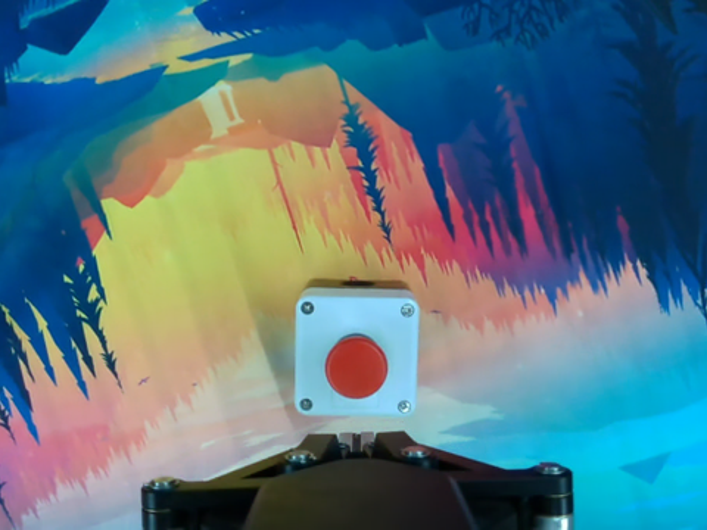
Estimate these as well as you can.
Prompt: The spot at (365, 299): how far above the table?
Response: 6 cm

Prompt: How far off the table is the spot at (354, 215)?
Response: 0 cm

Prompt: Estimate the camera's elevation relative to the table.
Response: 44 cm

